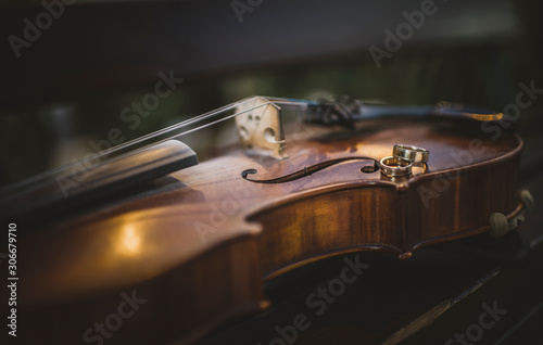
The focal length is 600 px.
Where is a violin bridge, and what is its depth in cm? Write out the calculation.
Location: (261, 127)
Edges: (247, 99), (277, 158)
Apparent size = √((277 − 247)² + (158 − 99)²) = 66 px
Physical size ≈ 3.9 cm
Distance = focal length × physical size / apparent size = 600 × 3.9 / 66 = 35.5 cm
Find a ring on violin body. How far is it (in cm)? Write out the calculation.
Location: (411, 153)
Edges: (392, 150), (429, 156)
Apparent size = √((429 − 392)² + (156 − 150)²) = 37 px
Physical size ≈ 2.0 cm
Distance = focal length × physical size / apparent size = 600 × 2.0 / 37 = 32.4 cm
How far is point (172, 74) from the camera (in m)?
0.425
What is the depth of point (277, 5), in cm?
47.4
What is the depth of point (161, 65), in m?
0.418
